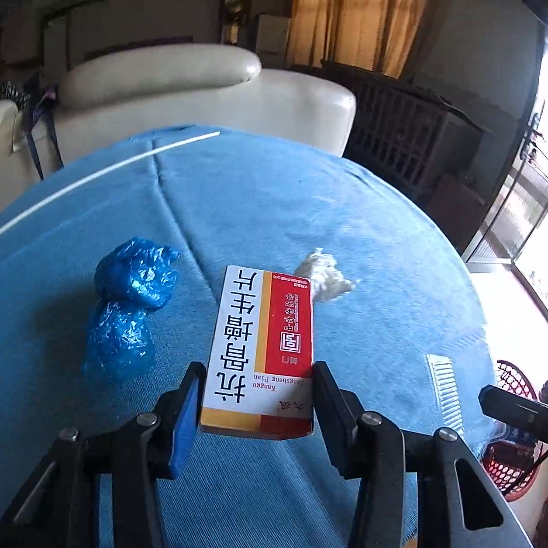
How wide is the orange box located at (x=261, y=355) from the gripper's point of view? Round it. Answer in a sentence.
The orange box located at (x=261, y=355) has a width of 5 cm.
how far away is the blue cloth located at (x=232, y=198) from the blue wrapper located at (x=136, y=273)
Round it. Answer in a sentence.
The direct distance between the blue wrapper located at (x=136, y=273) and the blue cloth located at (x=232, y=198) works out to 23 cm.
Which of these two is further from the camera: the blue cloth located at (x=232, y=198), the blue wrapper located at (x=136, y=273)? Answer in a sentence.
Between the blue cloth located at (x=232, y=198) and the blue wrapper located at (x=136, y=273), the one lying at greater depth is the blue cloth.
